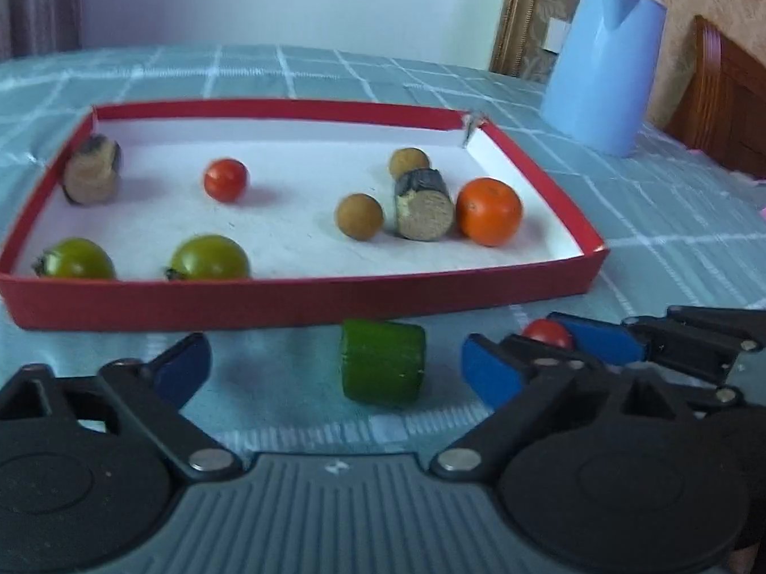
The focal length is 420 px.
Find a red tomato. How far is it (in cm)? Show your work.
Location: (226, 174)
Edge pixels: (215, 199), (234, 160)
Span in the image = sqrt((234 - 215)^2 + (199 - 160)^2) = 43 px
Actual span: about 2.6 cm
Distance = focal length * actual span / span in the image = 420 * 2.6 / 43 = 25.4 cm
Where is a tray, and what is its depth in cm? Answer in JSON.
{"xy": [305, 154], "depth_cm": 30.9}
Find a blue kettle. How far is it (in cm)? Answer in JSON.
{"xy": [598, 87], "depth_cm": 43.9}
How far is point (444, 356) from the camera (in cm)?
18.1
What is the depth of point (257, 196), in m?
0.258
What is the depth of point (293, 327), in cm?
18.0
